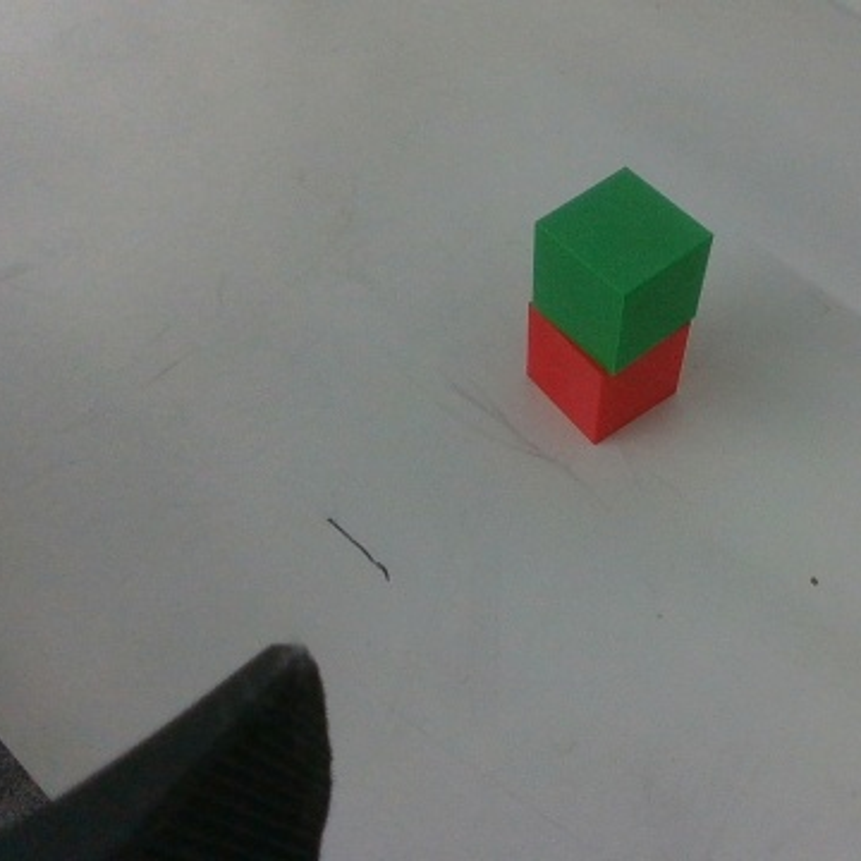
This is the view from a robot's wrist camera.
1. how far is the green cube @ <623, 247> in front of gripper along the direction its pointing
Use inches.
12.1
